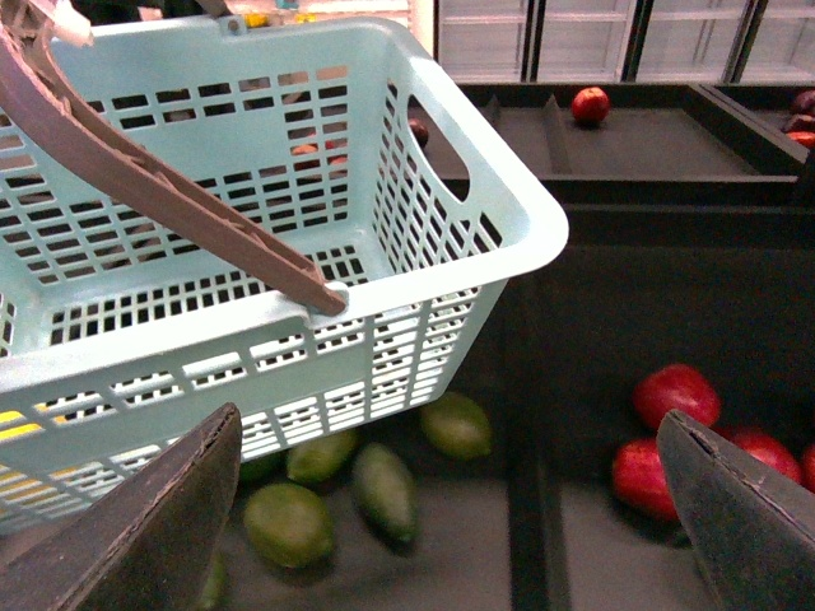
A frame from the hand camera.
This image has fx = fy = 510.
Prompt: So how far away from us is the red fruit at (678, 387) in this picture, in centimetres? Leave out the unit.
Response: 50.7

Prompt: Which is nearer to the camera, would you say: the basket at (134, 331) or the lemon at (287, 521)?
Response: basket

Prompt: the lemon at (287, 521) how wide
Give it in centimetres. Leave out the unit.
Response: 6.9

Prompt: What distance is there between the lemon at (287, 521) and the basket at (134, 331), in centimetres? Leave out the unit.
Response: 25.6

